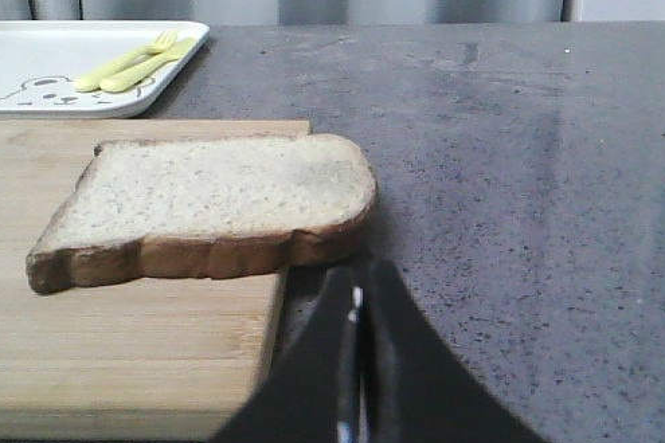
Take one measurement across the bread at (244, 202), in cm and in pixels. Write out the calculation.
True span ≈ 13.6 cm
Edge pixels: (51, 219), (375, 192)
Span in the image = √((375 - 51)² + (219 - 192)²) = 325 px
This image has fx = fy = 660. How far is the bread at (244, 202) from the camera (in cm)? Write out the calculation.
Depth = focal length · true span / span in the image = 660 · 13.6 / 325 = 27.6 cm
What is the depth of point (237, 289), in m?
0.256
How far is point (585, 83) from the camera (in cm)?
54.4
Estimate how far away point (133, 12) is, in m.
0.767
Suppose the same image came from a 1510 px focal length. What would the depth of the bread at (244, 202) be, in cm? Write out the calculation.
Depth = focal length · true span / span in the image = 1510 · 13.6 / 325 = 63.2 cm
